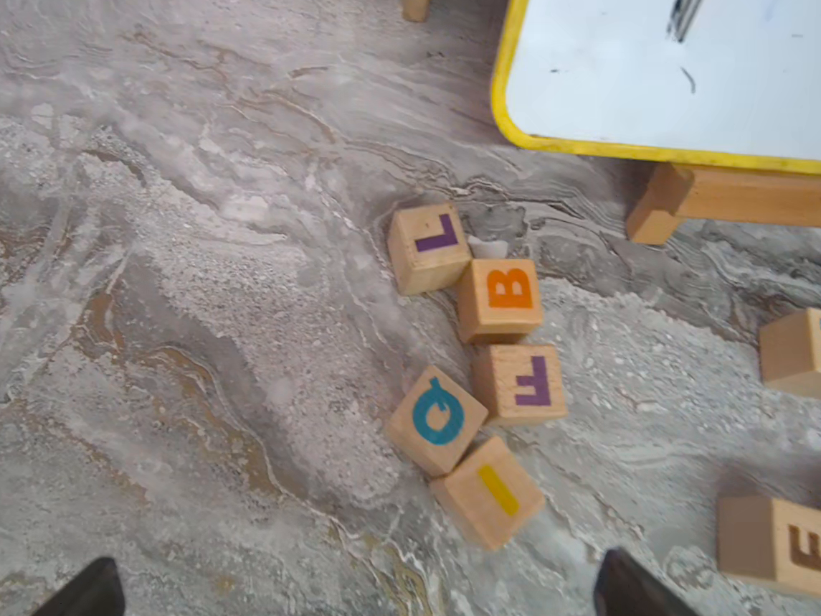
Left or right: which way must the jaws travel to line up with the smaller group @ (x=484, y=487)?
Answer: right
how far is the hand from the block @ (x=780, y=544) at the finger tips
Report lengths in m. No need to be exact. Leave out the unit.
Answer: 0.19
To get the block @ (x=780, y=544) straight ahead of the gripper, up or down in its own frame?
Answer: down
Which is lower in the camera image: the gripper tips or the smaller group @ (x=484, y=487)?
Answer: the gripper tips
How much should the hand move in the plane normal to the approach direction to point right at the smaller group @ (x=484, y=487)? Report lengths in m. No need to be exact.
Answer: right: 0.05 and down: 0.05
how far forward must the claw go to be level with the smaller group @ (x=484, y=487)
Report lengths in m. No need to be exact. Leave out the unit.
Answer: 0.07
